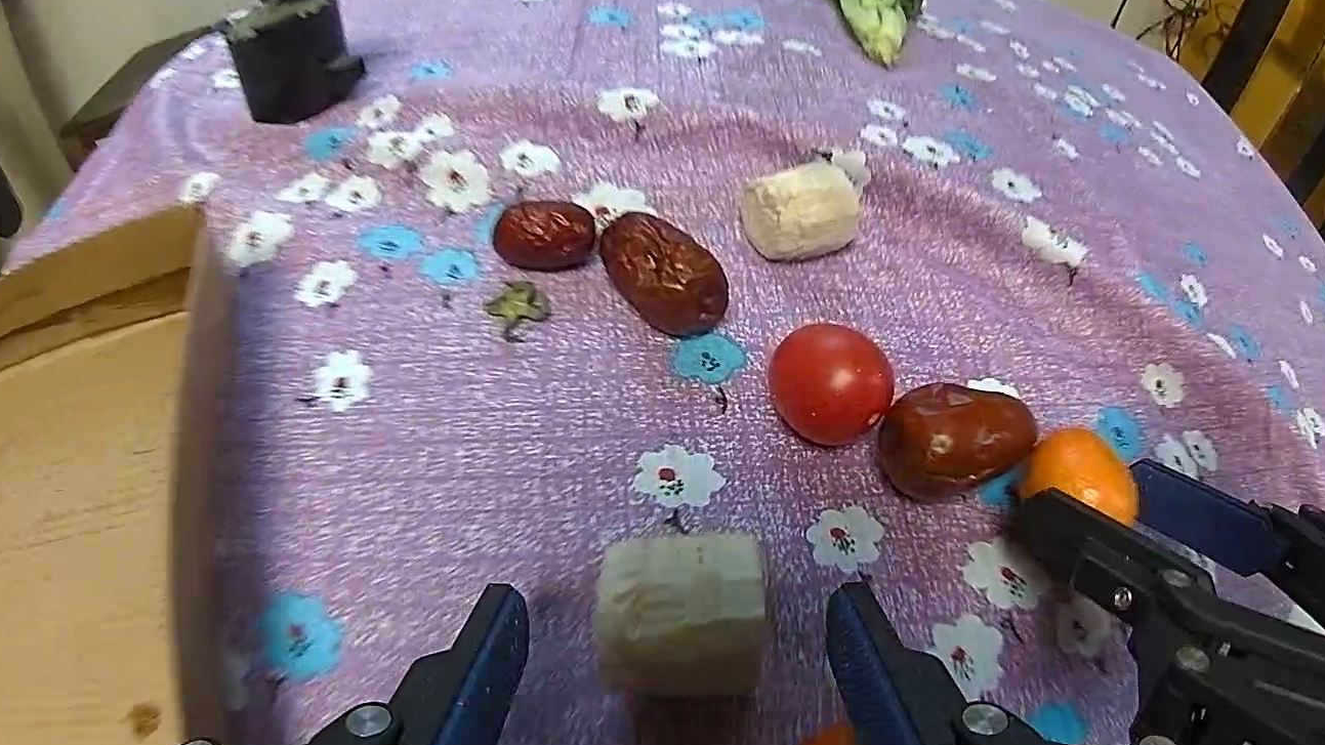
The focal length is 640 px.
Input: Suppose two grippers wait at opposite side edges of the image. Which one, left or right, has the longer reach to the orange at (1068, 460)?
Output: Left.
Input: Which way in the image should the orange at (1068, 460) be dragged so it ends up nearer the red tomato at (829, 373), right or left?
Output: Left.
